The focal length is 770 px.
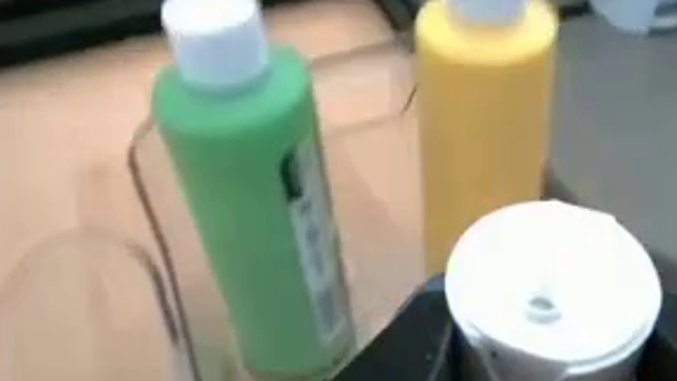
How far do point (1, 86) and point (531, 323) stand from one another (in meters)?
0.479

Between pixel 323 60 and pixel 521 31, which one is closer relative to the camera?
pixel 521 31

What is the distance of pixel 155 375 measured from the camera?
1.128ft

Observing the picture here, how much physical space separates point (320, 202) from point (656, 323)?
187 millimetres

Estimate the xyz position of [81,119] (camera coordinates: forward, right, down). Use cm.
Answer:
(47.7, -14.7, -4.2)

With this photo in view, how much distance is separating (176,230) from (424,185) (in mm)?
150

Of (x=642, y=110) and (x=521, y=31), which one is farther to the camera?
(x=642, y=110)

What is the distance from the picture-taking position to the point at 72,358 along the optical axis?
35.5 centimetres

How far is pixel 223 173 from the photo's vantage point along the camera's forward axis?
0.244 m

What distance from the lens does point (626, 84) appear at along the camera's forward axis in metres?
1.826

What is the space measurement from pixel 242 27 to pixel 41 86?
31.2 centimetres

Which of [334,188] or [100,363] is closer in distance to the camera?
[100,363]

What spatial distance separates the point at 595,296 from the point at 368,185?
0.318m

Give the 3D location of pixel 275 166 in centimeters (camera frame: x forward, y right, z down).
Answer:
(24.5, -1.8, -0.7)

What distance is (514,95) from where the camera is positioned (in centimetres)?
25.6

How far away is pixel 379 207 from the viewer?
1.313 ft

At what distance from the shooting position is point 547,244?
100mm

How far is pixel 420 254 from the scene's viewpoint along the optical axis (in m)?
0.373

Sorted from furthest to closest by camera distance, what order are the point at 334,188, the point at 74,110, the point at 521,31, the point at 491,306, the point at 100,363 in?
1. the point at 74,110
2. the point at 334,188
3. the point at 100,363
4. the point at 521,31
5. the point at 491,306

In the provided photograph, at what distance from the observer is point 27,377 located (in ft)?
1.150

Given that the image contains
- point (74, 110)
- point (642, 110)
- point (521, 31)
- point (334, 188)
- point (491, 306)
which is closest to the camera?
point (491, 306)

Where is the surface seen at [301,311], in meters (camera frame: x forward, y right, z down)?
(0.297, -0.013, 0.046)

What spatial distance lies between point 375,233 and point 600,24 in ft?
6.074
